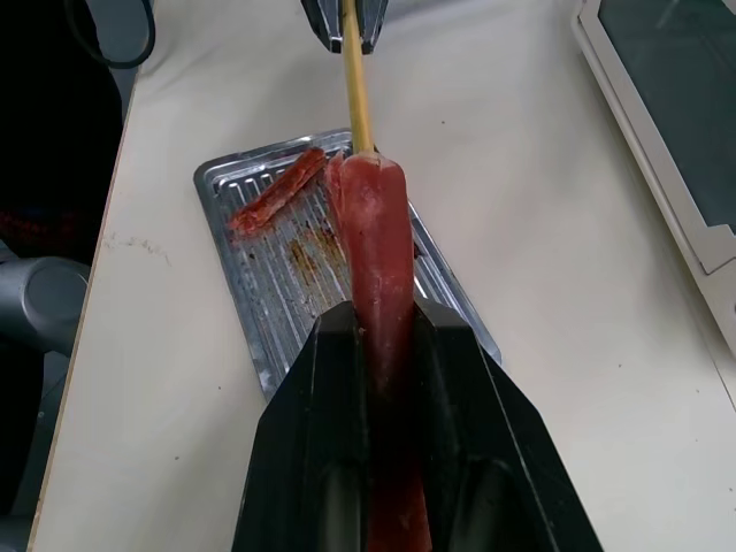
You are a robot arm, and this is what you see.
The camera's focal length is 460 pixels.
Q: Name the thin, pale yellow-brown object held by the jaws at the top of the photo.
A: A wooden stick
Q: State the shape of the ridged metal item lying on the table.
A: Rectangular with rounded corners
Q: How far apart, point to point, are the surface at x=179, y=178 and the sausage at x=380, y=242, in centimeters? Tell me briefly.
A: About 30.3cm, straight-line.
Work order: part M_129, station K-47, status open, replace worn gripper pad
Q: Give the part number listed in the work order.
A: M_129
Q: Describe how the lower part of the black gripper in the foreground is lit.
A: It is in deep shadow, so little detail can be seen there.
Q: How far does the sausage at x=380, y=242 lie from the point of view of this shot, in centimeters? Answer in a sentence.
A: I'd estimate 9.0cm.
